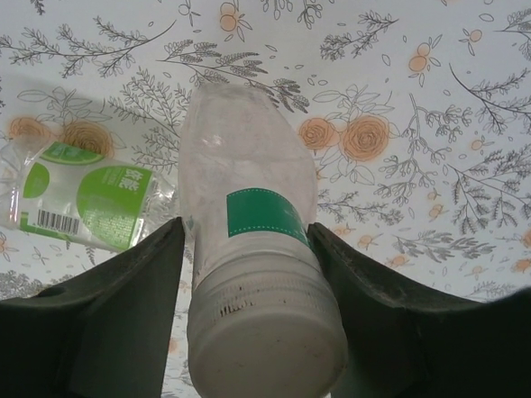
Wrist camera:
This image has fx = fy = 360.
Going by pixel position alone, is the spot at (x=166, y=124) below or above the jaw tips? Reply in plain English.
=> The spot at (x=166, y=124) appears above the jaw tips in the image.
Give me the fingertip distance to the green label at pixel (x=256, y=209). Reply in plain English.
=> Estimated at 0.027 m.
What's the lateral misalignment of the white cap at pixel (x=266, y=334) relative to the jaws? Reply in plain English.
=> Just about 0.006 m to the right.
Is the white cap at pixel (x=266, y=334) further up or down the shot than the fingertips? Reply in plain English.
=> The white cap at pixel (x=266, y=334) is further down in the shot.
